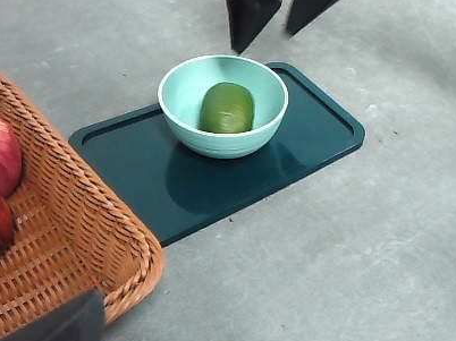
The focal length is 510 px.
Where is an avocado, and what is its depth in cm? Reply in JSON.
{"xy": [227, 108], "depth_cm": 48.8}
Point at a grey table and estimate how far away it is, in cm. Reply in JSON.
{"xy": [402, 246], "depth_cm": 45.3}
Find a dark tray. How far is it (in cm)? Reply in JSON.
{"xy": [300, 158], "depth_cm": 51.2}
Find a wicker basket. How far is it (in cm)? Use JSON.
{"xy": [61, 233], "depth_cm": 41.7}
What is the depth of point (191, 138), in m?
0.46
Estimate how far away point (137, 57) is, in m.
0.60
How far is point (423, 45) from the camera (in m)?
0.68
